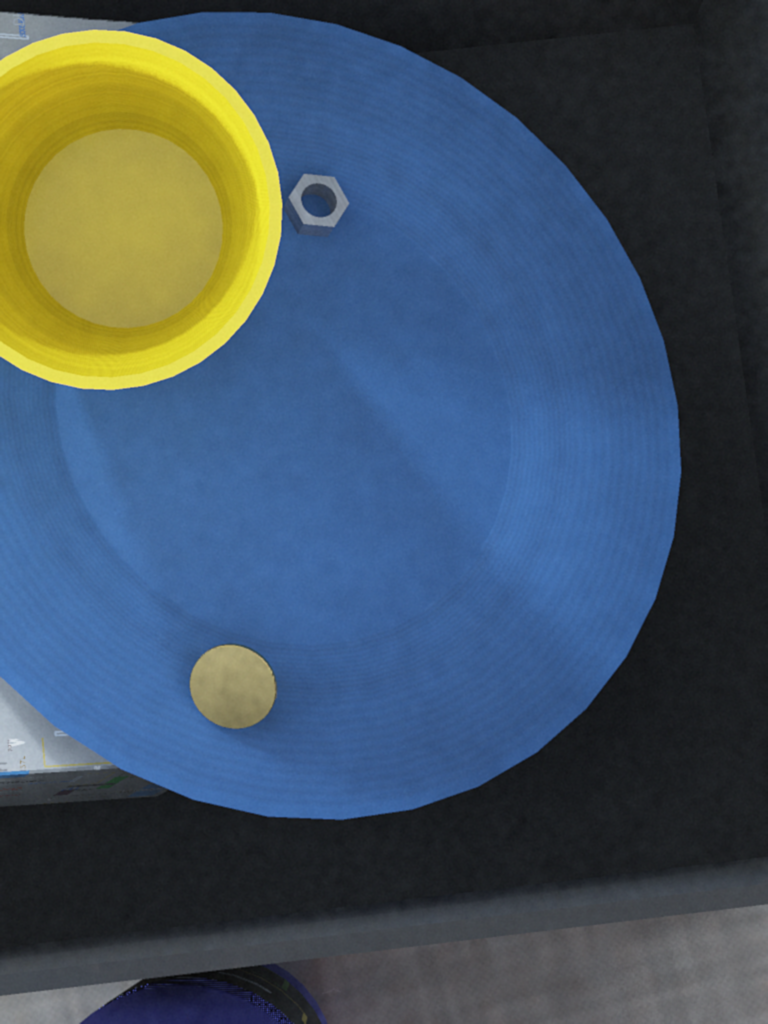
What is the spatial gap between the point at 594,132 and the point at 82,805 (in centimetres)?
29.1

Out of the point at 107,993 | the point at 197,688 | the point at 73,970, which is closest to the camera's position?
the point at 73,970

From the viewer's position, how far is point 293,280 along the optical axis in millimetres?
655

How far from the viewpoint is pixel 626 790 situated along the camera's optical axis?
0.734 m

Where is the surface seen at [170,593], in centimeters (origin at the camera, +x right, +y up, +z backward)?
(-6.0, -2.3, -61.5)

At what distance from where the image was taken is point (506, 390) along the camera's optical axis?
67.1 centimetres

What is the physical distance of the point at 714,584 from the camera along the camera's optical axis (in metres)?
0.745

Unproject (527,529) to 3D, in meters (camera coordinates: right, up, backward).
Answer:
(0.043, -0.005, -0.657)

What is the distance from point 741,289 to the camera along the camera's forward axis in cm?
74.4

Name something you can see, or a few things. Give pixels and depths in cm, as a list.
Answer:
- cup [127, 210]: 61.6 cm
- coin [233, 686]: 59.6 cm

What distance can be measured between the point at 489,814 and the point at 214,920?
0.320 feet

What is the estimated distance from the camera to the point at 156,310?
0.618 metres

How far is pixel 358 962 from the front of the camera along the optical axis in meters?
0.728

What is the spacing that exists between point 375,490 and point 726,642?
0.527 feet

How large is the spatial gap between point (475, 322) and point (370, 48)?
90 millimetres

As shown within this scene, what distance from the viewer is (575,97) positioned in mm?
770

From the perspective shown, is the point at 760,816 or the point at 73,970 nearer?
the point at 73,970

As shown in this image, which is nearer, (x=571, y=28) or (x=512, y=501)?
(x=512, y=501)
